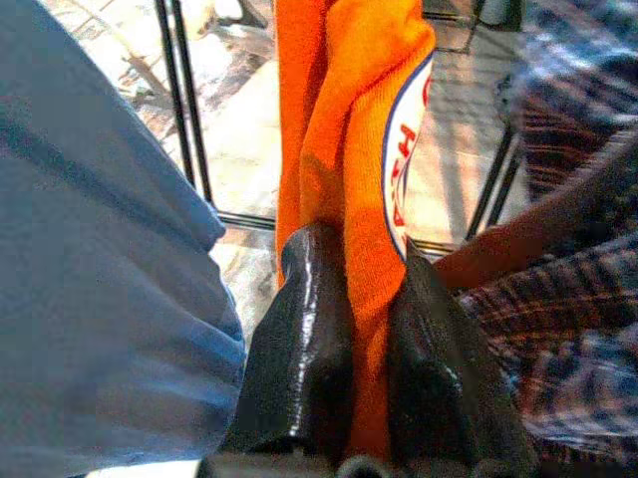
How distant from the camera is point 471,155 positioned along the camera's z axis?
966mm

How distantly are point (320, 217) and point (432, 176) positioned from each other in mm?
913

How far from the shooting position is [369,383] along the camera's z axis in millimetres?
65

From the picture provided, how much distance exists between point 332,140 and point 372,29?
1.9cm

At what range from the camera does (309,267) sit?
67 mm

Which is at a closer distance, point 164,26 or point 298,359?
point 298,359

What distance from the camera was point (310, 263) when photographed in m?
0.068

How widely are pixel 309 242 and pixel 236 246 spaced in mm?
830

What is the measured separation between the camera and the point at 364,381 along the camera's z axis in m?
0.065

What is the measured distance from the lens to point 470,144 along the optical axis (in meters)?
0.982

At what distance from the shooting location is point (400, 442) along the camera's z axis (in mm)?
62

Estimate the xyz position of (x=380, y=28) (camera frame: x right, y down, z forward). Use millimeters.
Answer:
(10, -34, 67)

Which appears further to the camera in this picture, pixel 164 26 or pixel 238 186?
pixel 238 186

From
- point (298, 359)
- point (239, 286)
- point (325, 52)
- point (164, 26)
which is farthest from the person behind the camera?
point (239, 286)

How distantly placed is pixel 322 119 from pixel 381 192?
0.017m

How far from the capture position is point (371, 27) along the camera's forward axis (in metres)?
0.067

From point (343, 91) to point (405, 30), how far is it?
15 mm

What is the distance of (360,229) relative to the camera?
0.218 feet

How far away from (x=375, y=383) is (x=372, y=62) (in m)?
0.052

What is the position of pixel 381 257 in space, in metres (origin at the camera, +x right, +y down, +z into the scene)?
(0.010, 0.004, 0.066)

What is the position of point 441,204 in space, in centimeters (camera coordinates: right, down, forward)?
(27.4, -6.4, 90.8)

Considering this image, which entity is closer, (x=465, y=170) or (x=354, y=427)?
(x=354, y=427)

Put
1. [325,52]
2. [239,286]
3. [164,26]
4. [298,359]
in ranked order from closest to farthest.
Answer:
[298,359] < [325,52] < [164,26] < [239,286]
